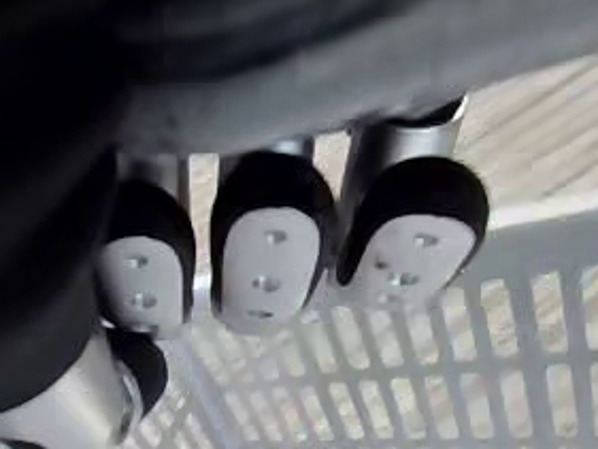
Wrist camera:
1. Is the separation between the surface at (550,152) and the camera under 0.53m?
no
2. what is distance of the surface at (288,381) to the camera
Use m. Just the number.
0.297
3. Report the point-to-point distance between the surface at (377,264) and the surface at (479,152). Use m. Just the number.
1.263
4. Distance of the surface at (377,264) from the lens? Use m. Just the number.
0.109
